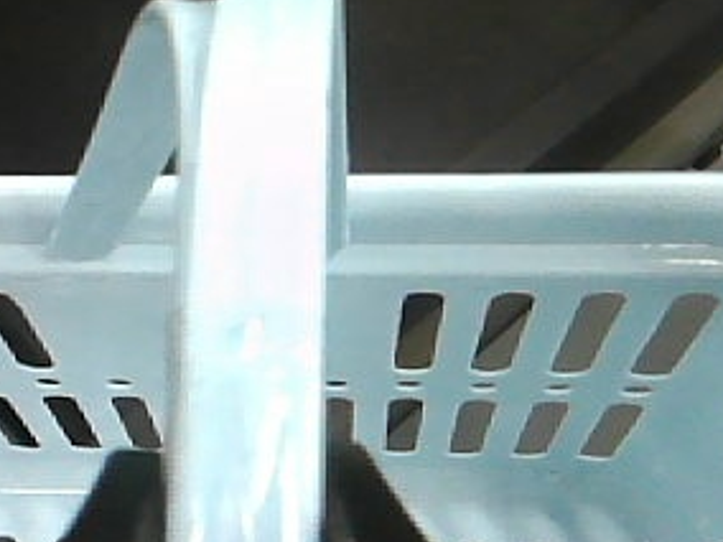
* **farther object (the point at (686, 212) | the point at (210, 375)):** point at (686, 212)
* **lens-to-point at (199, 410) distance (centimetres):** 10.5
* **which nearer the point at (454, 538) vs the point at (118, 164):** point at (118, 164)
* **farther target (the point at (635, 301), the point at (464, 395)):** point at (464, 395)
